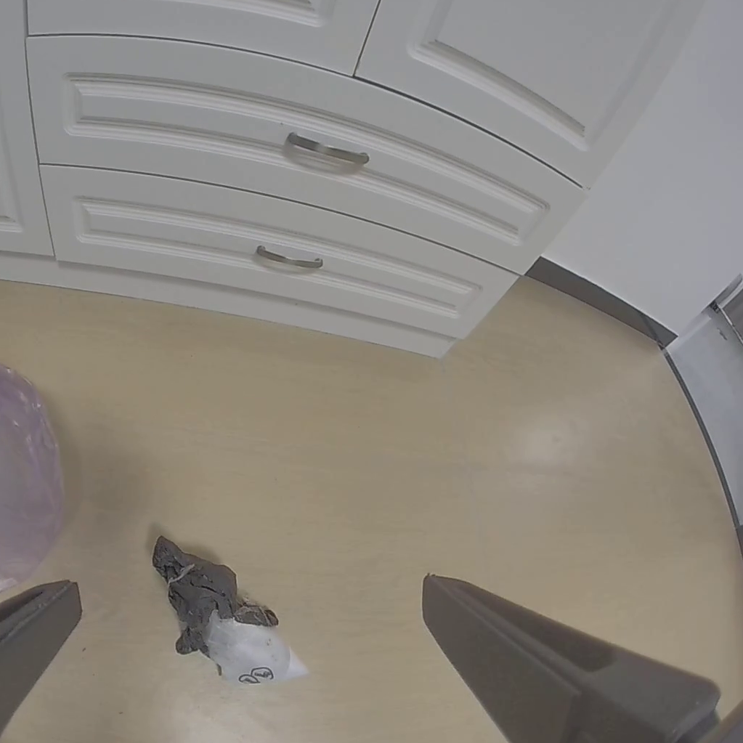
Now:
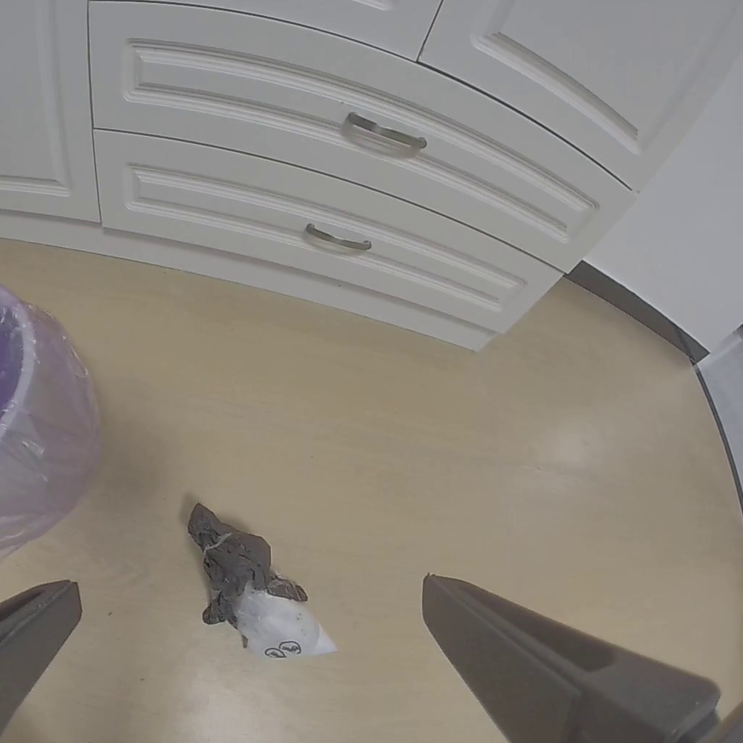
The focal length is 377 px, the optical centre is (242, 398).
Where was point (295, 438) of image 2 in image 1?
[259, 461]
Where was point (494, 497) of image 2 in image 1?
[464, 503]
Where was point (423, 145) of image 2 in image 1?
[365, 160]
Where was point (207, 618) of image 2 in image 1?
[180, 648]
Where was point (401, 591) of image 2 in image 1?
[375, 606]
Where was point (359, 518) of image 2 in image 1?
[328, 536]
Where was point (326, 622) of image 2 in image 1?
[296, 646]
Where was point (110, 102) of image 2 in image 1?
[54, 137]
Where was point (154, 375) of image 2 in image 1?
[114, 407]
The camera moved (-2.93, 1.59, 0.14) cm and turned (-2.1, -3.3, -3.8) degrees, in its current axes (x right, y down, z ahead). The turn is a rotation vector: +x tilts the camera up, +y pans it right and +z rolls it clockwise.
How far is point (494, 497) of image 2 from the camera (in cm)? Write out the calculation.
Same point in image 1: (464, 503)
Lens distortion: too large to triangulate
Depth by eye ≈ 57.4 cm
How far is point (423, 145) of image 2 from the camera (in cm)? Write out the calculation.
Same point in image 1: (365, 160)
Lens distortion: too large to triangulate
Depth by eye ≈ 40.2 cm
